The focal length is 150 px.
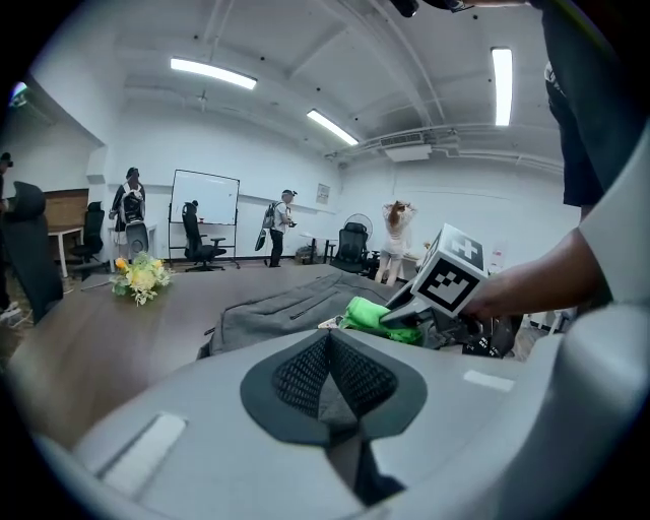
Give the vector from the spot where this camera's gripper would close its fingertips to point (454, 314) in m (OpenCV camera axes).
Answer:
(0.141, 0.016, 0.033)

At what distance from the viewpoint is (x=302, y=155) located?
3444mm

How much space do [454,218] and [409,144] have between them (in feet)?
5.497

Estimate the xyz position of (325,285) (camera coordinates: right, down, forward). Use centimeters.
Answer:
(-0.5, 8.9, 44.3)

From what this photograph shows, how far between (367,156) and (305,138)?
1.775 m

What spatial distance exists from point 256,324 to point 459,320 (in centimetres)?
31.4

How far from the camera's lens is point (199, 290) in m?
0.392

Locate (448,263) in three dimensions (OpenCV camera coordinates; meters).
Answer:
(0.126, 0.008, 0.135)

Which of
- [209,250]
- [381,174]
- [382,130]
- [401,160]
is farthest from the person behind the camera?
[381,174]

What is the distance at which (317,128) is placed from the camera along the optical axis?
9.340 feet

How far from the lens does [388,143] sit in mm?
2496

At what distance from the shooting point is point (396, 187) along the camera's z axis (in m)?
3.294

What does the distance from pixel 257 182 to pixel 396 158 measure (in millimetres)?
3104

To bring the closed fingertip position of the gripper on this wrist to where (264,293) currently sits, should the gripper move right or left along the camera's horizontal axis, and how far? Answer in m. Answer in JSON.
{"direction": "left", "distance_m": 0.213}

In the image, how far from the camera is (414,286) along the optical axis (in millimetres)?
168

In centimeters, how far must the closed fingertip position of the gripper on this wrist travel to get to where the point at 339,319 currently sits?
23.5

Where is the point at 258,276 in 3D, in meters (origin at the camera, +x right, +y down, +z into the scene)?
(-0.285, 0.088, 0.601)

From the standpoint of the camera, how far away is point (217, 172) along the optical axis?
7.749 ft

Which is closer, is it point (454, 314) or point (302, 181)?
point (454, 314)

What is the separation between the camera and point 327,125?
2130mm

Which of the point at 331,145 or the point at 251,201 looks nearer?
the point at 251,201

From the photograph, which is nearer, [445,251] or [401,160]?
[445,251]

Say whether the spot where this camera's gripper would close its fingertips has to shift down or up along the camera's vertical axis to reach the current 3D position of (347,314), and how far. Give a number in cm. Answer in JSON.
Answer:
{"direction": "down", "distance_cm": 6.1}

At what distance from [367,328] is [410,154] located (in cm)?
358.8

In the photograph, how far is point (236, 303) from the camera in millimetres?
382

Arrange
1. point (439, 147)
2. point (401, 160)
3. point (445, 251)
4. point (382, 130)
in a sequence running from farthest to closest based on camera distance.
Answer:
point (401, 160) → point (382, 130) → point (439, 147) → point (445, 251)

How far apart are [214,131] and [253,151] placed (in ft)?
2.941
